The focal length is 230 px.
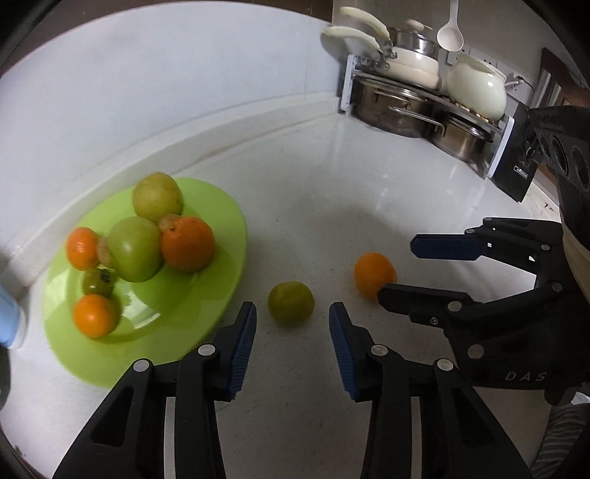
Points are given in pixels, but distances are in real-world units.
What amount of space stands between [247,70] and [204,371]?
1.255 ft

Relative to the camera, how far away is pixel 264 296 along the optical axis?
0.16 metres

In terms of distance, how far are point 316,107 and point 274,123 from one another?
0.14 metres

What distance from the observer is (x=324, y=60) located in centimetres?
36.9

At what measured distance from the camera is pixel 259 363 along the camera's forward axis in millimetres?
128

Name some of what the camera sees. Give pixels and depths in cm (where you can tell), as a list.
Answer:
- white pot (476, 92)
- lime-green plate (229, 228): 17.9 cm
- orange (374, 275): 14.7 cm
- small green fruit (291, 303): 13.4 cm

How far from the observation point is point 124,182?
0.701 feet

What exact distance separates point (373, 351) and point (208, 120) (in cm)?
33.8

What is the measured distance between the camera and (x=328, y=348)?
13.7 cm

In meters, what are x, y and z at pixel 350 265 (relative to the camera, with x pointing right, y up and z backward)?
(0.048, -0.012, -0.183)

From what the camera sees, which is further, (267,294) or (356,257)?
(356,257)

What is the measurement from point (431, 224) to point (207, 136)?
1.042 ft

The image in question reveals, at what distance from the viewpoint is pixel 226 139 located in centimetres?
30.9

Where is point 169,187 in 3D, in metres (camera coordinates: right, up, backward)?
(-0.108, 0.056, -0.175)

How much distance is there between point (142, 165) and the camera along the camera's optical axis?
22.4 centimetres

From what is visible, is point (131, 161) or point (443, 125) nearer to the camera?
point (131, 161)

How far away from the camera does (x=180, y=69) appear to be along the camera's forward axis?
0.630 feet

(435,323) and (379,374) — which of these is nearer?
(379,374)
